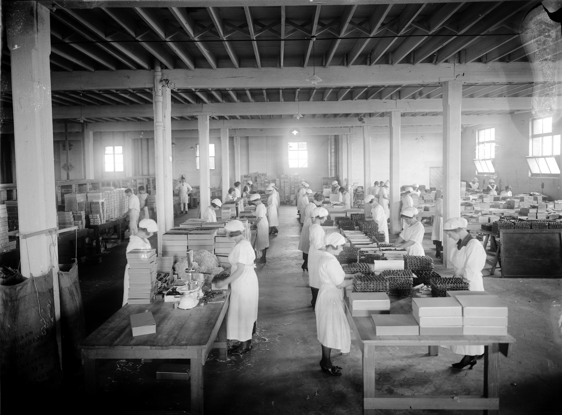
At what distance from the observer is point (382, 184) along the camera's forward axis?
19.2 metres

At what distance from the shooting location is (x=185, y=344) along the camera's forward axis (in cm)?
355

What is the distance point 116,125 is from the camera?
20.3 metres

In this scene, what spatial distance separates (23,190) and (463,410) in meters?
5.11

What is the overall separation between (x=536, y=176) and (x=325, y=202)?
1064cm

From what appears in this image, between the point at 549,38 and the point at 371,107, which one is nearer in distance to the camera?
the point at 549,38

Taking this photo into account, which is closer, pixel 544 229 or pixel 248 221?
pixel 544 229

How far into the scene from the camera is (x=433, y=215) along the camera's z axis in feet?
46.6

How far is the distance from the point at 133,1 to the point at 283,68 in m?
5.74

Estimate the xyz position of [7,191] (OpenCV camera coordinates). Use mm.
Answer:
(-10260, -586, 15461)

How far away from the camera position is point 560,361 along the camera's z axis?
505 cm

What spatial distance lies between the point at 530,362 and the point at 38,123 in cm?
635

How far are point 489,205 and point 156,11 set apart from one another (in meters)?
11.7

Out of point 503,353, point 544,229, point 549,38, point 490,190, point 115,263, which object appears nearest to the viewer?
point 503,353

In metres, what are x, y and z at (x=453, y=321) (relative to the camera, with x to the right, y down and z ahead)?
(1.53, 1.01, 3.66)

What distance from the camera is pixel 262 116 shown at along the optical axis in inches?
786

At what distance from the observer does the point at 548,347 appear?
17.8ft

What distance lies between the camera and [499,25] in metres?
7.27

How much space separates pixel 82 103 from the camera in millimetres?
15023

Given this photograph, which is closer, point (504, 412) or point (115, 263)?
point (504, 412)

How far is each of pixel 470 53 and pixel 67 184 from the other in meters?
11.0

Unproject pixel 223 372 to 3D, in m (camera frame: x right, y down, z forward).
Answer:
(-0.68, 1.94, 4.86)

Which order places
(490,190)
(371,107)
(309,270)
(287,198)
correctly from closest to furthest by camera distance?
(309,270), (371,107), (490,190), (287,198)
